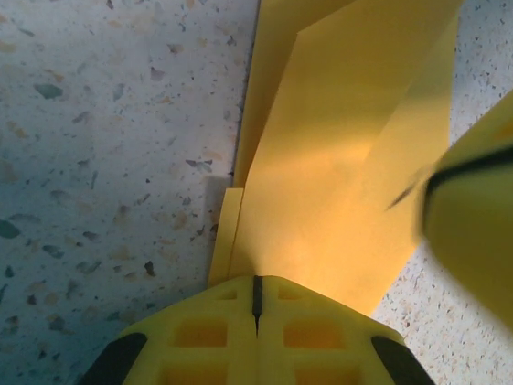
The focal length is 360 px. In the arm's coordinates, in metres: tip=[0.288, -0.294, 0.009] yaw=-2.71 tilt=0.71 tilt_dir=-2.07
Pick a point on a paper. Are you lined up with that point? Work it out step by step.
Paper: pixel (348, 133)
Spot straight below the gripper: (251, 292)
Error right in the image ≈ 0.032 m
Error up in the image ≈ 0.043 m
Image right, in the arm's axes = (cos(yaw), sin(yaw)) = (cos(-2.71), sin(-2.71)) = (-0.908, -0.418)
Image up, in the arm's axes = (-sin(yaw), cos(yaw)) = (0.418, -0.908)
Move = error right · image right + error up · image up = 0.032 · (-0.908, -0.418) + 0.043 · (0.418, -0.908) = (-0.011, -0.052) m
Target = tip + move = (0.288, -0.294) + (-0.011, -0.052) = (0.277, -0.346) m
Length of the move = √((-0.011)² + (-0.052)²) = 0.053 m
Lined up (within 0.02 m)? 0.053 ≥ 0.02, so no
